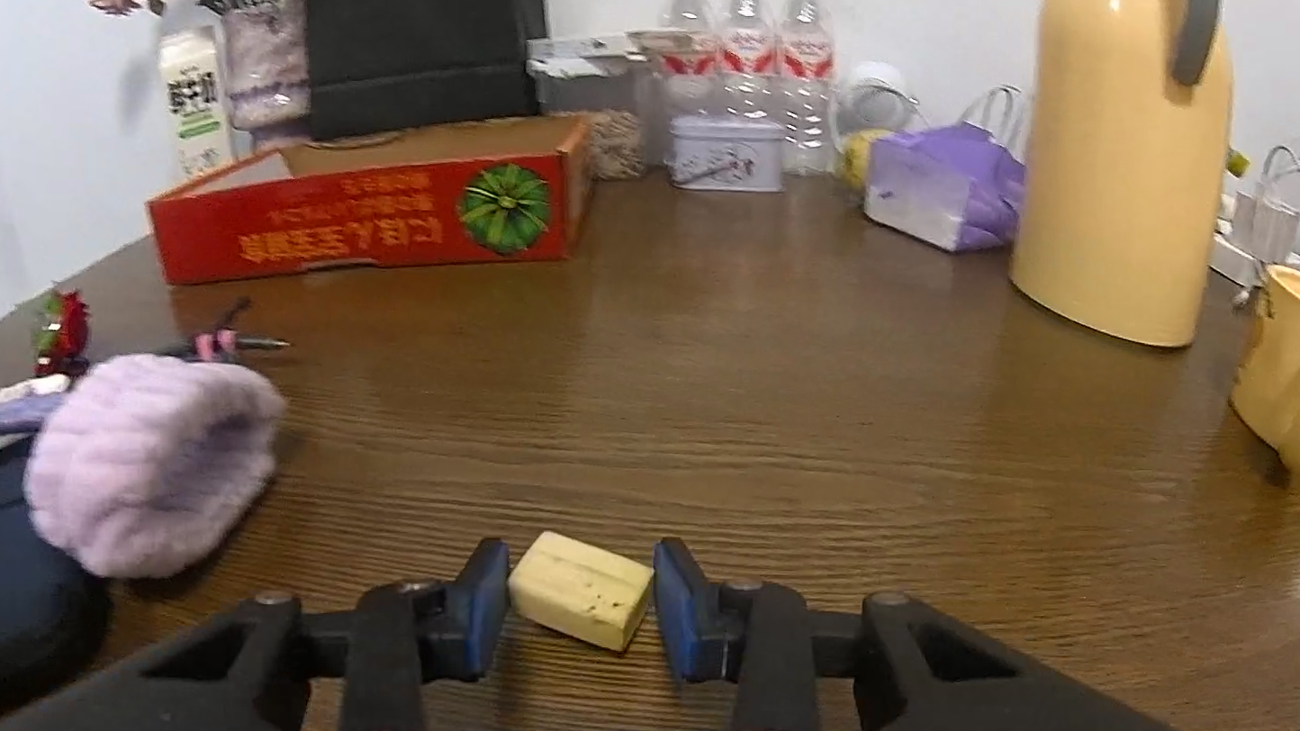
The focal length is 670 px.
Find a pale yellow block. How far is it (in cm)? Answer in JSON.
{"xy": [581, 590], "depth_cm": 14.7}
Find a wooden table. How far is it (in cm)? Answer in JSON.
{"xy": [761, 378], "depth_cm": 28.3}
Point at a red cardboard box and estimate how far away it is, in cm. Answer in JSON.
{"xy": [374, 225], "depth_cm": 42.3}
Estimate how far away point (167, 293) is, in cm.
44.7
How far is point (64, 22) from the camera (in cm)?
74.2
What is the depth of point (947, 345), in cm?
30.2
